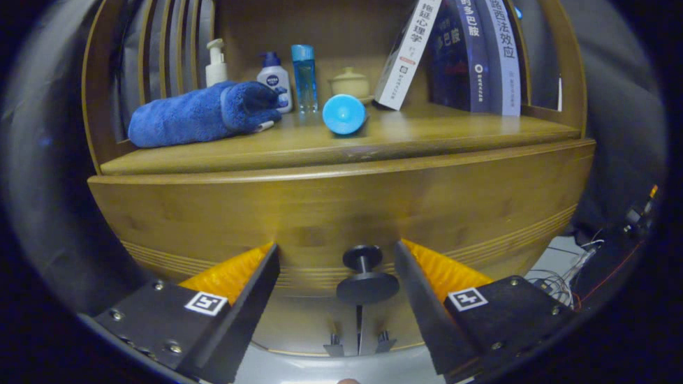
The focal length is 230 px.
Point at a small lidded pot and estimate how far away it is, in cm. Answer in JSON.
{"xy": [350, 83], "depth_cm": 35.6}
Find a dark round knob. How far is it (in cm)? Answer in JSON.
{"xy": [366, 281], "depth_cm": 10.9}
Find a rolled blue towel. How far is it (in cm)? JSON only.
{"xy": [197, 114], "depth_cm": 18.5}
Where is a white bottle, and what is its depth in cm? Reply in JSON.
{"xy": [274, 82], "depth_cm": 38.7}
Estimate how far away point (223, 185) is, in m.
0.12
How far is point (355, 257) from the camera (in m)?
0.14
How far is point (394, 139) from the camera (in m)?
0.15
